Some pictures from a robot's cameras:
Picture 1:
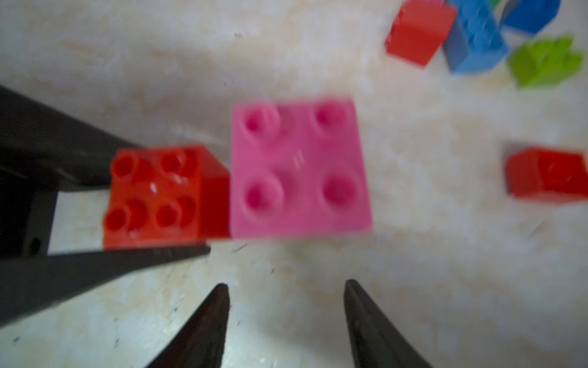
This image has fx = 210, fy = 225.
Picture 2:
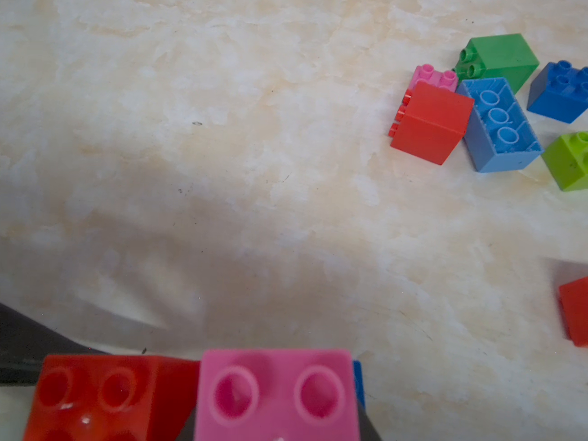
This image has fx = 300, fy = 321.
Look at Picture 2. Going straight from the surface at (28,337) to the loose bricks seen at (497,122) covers 28.0 cm.
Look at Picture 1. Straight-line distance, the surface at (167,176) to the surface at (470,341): 19.7 cm.
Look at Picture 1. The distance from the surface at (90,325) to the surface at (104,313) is 1.0 cm.
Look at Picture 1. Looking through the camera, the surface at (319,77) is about 19.7 cm away.
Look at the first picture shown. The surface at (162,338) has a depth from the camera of 14.2 cm.
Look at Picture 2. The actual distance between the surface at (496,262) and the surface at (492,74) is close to 13.0 cm.
